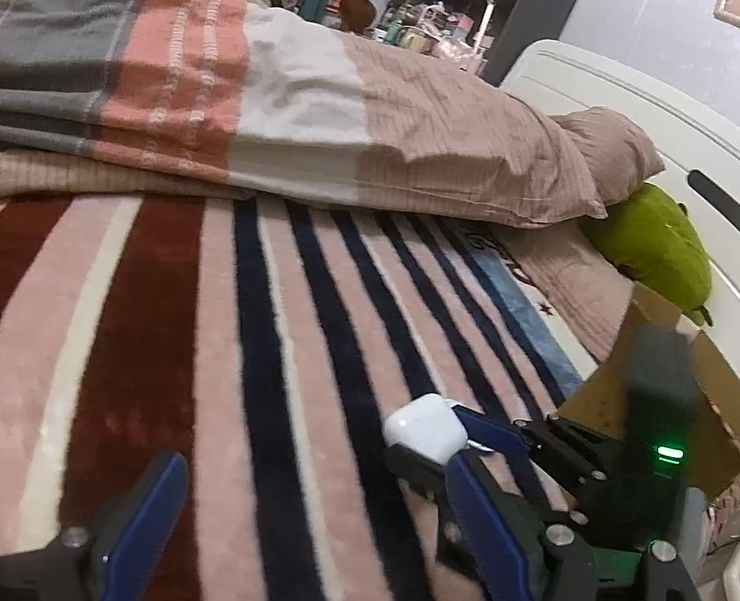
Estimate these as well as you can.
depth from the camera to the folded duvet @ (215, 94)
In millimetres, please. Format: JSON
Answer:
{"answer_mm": 397}
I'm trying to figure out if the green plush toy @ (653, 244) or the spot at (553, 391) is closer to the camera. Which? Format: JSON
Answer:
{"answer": "spot at (553, 391)"}
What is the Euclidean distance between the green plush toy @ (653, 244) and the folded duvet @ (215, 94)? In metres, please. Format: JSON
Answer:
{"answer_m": 0.79}
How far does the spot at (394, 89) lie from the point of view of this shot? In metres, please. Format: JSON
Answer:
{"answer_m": 0.52}
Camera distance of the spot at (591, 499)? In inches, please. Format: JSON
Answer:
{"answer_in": 5}
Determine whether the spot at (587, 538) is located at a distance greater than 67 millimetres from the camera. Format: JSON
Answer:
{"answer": true}
